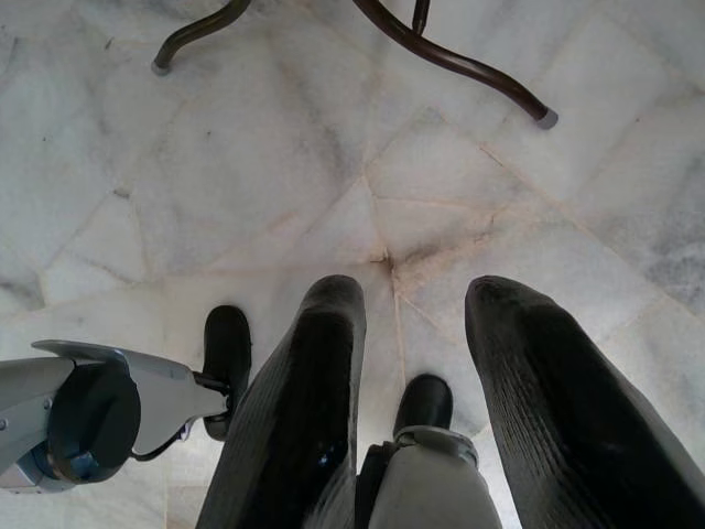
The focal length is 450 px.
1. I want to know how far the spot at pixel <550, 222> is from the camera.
63.9 centimeters
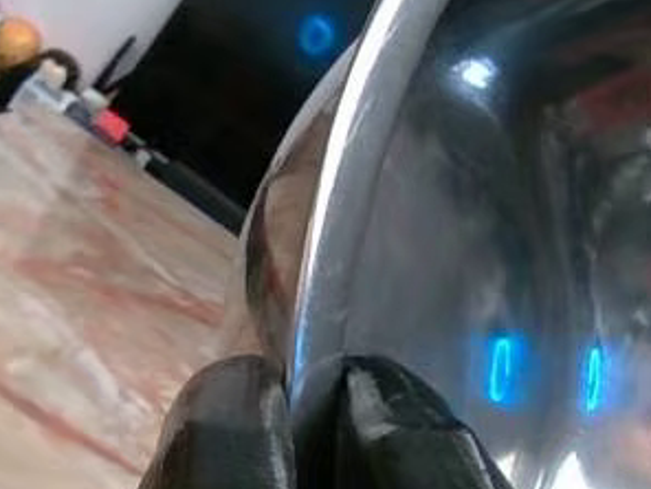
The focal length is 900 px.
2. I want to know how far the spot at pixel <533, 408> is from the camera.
19.5 centimeters
